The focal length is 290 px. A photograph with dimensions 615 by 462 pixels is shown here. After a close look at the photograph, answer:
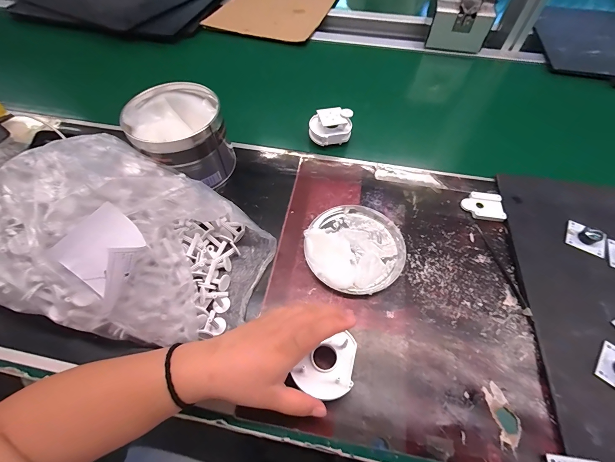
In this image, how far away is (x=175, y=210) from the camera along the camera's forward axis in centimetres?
33.1

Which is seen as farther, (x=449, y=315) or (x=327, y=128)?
(x=327, y=128)

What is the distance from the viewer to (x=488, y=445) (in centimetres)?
27.2

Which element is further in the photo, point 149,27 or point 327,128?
point 149,27

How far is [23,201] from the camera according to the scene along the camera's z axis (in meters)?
0.289

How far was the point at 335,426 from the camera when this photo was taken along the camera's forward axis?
0.280 metres

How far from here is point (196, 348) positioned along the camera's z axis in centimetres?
26.2

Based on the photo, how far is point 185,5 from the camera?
2.490 feet

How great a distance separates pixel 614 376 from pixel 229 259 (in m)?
0.436

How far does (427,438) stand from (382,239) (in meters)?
0.222

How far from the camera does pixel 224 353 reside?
0.257 metres

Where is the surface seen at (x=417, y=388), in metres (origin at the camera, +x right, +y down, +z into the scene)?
(0.115, 0.164, 0.300)

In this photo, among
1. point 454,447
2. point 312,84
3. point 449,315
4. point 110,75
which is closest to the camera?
point 454,447

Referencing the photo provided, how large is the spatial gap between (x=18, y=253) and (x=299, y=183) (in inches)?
13.11

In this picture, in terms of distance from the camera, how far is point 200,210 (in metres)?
0.337

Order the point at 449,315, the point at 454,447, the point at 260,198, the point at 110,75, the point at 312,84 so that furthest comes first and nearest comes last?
1. the point at 110,75
2. the point at 312,84
3. the point at 260,198
4. the point at 449,315
5. the point at 454,447

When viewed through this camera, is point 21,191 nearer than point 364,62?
Yes

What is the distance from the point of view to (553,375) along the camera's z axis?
298mm

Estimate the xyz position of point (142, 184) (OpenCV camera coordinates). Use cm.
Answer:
(-19.3, -5.5, 33.8)

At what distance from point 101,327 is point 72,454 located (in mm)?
111

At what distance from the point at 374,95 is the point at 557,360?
2.398 ft

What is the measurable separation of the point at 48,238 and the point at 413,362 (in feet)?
1.295

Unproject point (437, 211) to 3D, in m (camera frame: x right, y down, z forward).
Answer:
(0.190, -0.029, 0.420)
